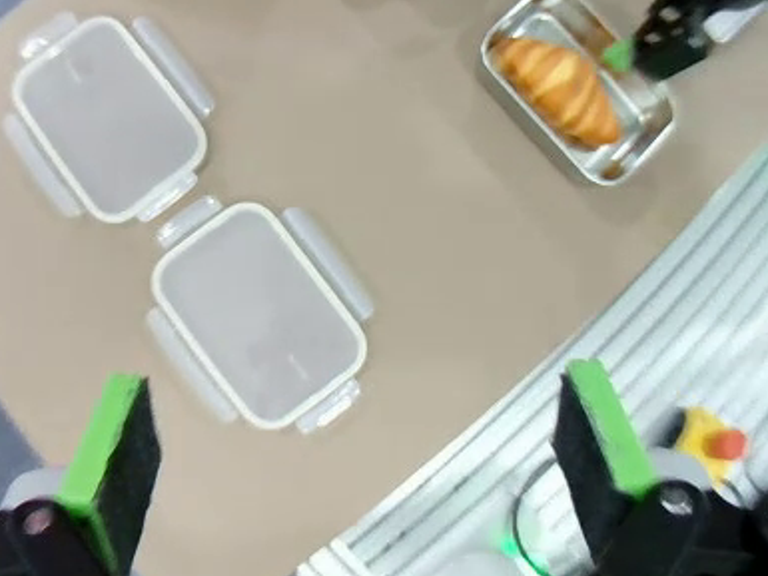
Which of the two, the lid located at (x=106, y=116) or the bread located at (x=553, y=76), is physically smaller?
The bread.
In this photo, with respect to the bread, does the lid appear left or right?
Left.
